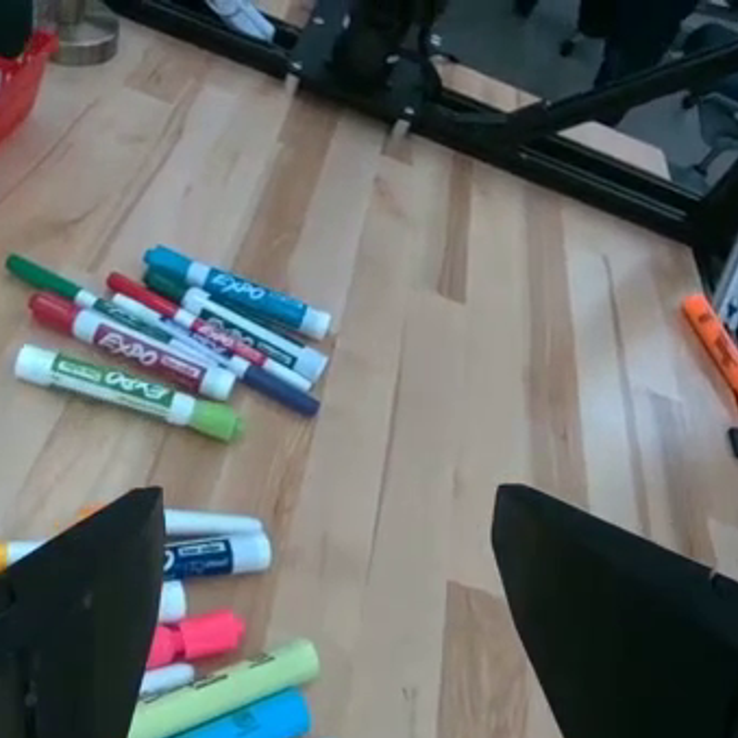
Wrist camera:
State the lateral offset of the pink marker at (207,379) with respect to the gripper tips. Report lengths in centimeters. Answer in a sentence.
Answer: Taken left-right from the claw, the pink marker at (207,379) is located 4.6 cm left.
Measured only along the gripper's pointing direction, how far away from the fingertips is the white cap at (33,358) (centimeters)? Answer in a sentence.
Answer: Along the gripper's pointing direction, the white cap at (33,358) lies ahead of the fingertips by 25.3 cm.
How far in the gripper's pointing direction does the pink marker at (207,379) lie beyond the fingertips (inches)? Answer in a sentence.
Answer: Along the tool axis, the pink marker at (207,379) sits beyond the tool tip by 10.7 in.
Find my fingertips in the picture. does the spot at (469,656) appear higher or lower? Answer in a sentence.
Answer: The spot at (469,656) is lower in the picture.
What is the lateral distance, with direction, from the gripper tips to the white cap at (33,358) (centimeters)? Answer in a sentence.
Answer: Measured sideways from the fingers, the position of the white cap at (33,358) is 13.4 cm left.
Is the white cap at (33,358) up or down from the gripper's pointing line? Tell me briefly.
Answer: The gripper should go down.
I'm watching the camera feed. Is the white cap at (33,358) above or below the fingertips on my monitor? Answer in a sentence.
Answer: The white cap at (33,358) appears above the fingertips in the frame.
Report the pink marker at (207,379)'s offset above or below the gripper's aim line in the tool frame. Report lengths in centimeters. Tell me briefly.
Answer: You'd move 6.8 cm down.
